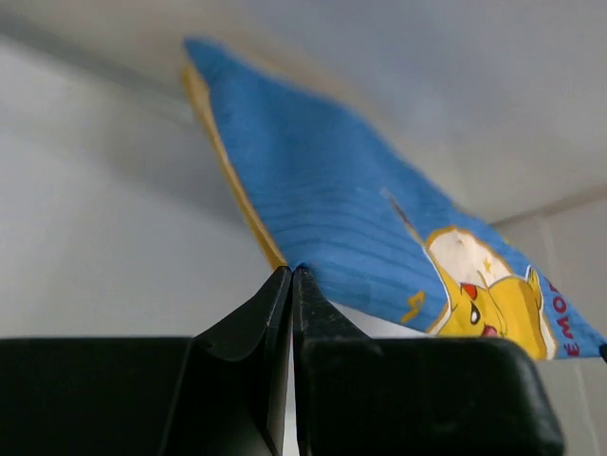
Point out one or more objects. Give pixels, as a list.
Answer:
- mat (361,218)

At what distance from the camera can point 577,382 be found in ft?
2.508

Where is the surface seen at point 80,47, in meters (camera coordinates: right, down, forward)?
(-0.260, -0.214, 0.423)

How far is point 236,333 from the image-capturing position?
0.267 feet

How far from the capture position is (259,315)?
0.093 metres

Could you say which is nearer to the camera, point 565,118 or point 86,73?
point 86,73

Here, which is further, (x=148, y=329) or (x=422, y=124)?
(x=422, y=124)

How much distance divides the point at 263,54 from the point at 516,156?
47.8 centimetres

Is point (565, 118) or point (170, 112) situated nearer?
point (170, 112)

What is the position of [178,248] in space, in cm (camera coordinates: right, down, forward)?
(-15.1, 1.8, 43.8)

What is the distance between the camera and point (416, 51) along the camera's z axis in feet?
1.420

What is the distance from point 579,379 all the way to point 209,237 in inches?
31.86

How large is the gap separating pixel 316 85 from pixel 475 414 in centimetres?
50.0

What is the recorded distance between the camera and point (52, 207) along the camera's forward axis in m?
0.371

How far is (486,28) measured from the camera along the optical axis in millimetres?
403

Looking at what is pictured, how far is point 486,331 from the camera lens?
27.5cm

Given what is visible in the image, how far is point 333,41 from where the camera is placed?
0.418m

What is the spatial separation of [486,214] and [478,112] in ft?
1.377
